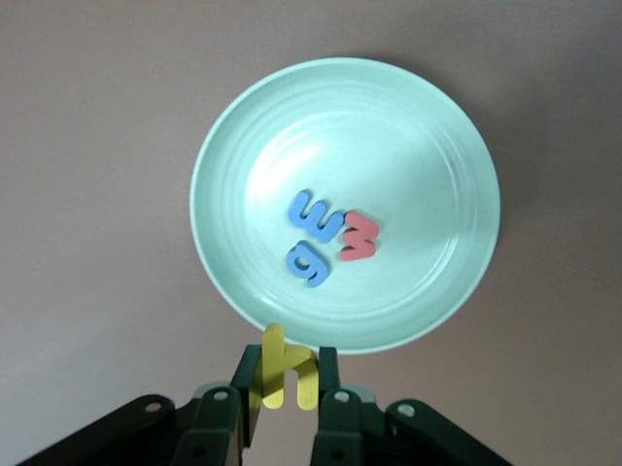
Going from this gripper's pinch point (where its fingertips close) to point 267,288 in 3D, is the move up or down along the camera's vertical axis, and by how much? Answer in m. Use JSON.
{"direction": "up", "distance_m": 0.023}

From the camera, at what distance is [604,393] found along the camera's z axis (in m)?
0.29

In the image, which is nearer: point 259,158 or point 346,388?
point 346,388

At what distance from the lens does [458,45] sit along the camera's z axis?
0.732 feet

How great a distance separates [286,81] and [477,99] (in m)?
0.12

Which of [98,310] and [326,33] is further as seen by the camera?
[98,310]

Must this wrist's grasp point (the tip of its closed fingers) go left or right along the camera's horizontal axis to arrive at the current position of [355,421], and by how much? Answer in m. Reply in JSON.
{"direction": "right", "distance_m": 0.022}

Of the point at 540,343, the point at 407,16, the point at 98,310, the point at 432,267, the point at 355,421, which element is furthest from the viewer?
the point at 98,310

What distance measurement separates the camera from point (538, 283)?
26.7 cm

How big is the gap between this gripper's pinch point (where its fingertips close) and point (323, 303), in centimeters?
12.4

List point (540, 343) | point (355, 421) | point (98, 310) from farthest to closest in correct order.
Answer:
point (98, 310), point (540, 343), point (355, 421)

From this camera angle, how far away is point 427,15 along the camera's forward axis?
220mm

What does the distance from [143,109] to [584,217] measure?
0.31m

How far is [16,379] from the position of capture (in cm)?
37.1

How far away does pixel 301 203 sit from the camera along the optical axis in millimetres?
260

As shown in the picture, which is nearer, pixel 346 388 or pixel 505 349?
pixel 346 388

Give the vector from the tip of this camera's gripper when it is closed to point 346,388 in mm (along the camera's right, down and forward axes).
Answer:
(21, -11, -38)

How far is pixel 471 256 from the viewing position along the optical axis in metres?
0.24

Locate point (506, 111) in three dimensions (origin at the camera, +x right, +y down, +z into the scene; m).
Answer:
(0.120, -0.078, 0.232)

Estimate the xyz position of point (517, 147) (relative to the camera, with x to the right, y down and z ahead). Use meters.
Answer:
(0.129, -0.057, 0.238)

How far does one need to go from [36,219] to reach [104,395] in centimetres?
18.0

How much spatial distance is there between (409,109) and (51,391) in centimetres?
42.0

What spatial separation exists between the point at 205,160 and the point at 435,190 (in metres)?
0.15

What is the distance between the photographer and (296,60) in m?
0.24

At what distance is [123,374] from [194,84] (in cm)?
26.9

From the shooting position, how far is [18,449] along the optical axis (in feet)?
1.34

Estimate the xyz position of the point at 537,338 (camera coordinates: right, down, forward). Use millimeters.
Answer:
(169, 76, 282)
